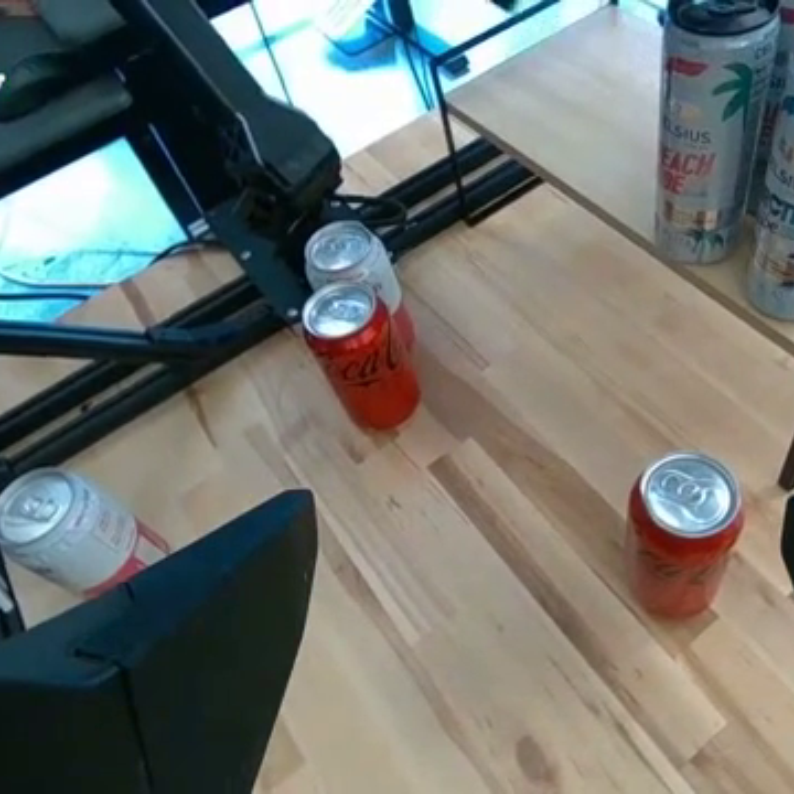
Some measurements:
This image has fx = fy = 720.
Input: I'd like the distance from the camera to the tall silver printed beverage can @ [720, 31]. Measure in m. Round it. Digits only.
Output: 0.35
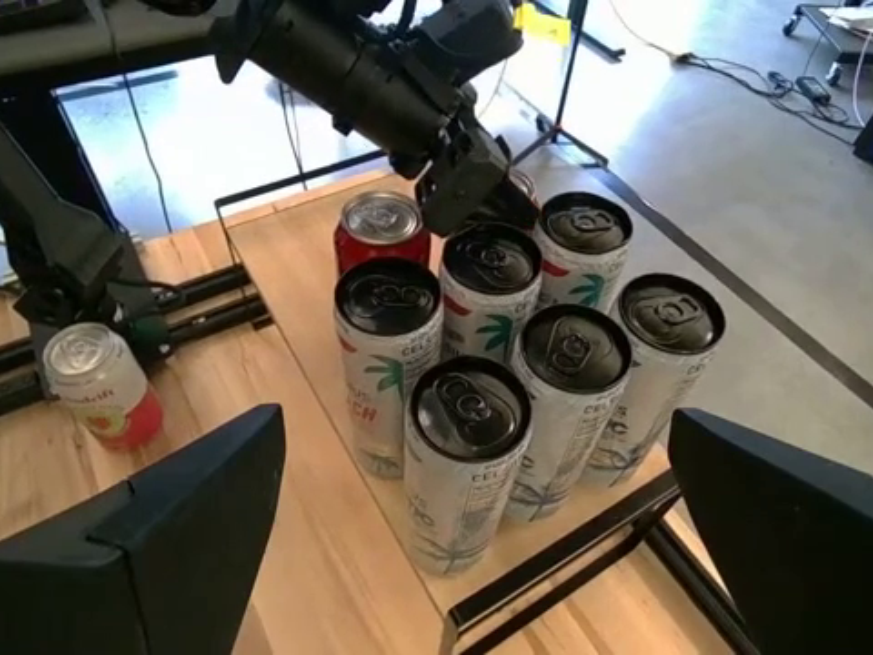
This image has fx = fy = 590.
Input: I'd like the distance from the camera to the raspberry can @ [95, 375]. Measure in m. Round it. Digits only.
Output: 0.48
